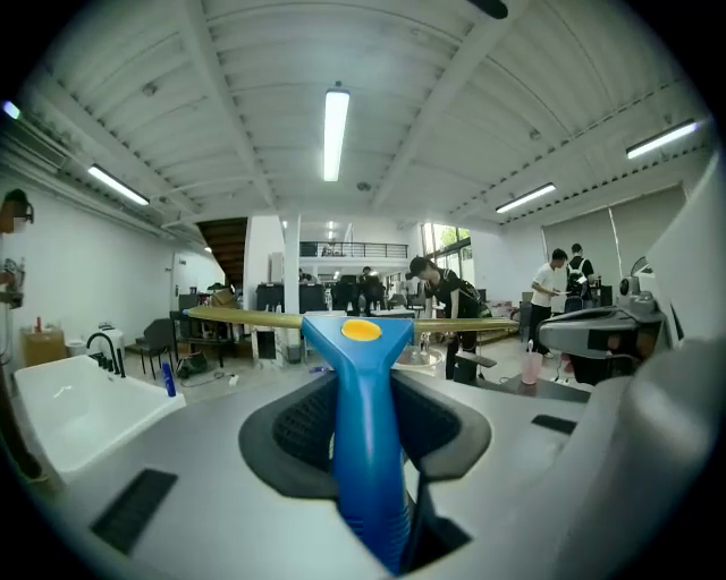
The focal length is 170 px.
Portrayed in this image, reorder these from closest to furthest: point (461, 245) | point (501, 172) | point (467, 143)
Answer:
1. point (467, 143)
2. point (501, 172)
3. point (461, 245)

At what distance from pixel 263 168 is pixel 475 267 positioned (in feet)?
22.30

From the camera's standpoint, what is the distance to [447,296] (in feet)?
5.46

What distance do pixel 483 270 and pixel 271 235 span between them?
6.87m

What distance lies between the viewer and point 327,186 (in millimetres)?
2835

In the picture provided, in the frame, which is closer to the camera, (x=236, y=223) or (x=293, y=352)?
(x=293, y=352)

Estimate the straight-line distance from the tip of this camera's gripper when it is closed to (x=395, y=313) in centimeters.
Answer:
310.7

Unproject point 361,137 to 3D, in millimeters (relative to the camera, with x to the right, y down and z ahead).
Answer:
(7, -1888, 1771)

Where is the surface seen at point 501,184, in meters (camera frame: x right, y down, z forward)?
(2.626, -1.912, 2.376)

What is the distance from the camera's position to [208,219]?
9.036ft

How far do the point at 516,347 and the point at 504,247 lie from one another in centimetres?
316.6

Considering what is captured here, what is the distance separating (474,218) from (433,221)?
1431 mm

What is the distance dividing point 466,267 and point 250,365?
7.72 metres

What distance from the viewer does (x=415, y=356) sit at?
1727 millimetres

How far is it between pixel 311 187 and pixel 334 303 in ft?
7.56

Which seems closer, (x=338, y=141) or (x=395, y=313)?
(x=338, y=141)

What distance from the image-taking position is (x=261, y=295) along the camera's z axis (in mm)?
3142

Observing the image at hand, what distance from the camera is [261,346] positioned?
246.4 cm

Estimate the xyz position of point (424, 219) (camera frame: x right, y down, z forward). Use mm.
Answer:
(1540, -1624, 3839)

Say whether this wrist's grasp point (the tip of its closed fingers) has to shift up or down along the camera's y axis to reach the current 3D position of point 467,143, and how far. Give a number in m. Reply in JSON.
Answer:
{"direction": "up", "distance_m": 1.988}

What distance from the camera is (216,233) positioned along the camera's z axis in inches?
136.35

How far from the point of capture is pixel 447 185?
9.043 ft

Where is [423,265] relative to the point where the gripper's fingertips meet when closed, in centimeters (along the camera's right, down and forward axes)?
(60.8, -25.8, 150.9)

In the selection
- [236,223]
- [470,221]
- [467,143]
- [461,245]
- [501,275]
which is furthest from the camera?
[461,245]

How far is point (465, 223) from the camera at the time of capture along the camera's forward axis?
404.7 centimetres

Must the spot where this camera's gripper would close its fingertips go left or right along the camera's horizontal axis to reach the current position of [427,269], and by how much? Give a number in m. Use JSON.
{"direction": "right", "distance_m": 0.644}

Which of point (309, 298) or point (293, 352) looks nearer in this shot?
point (293, 352)
